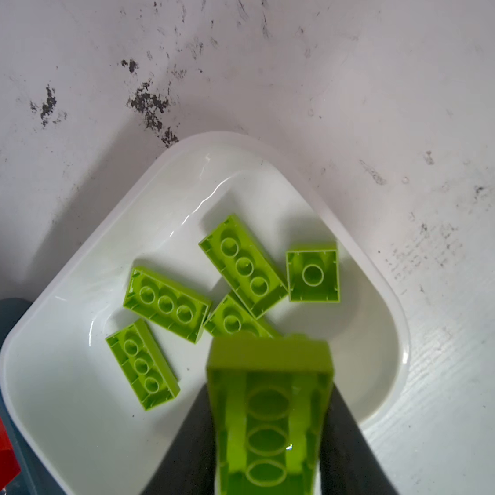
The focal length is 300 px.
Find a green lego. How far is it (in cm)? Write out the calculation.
Position in the image: (139, 356)
Endpoints: (124, 329), (163, 402)
Apparent span = sqrt((163 - 124)**2 + (402 - 329)**2) = 83 px
True span ~ 6.3 cm
Distance from the camera = focal length * true span / apparent span = 300 * 6.3 / 83 = 22.8 cm
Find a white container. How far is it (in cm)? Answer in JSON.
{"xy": [98, 441], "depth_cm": 22.7}
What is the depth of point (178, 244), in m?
0.219
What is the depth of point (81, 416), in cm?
22.7
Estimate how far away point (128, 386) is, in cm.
25.1
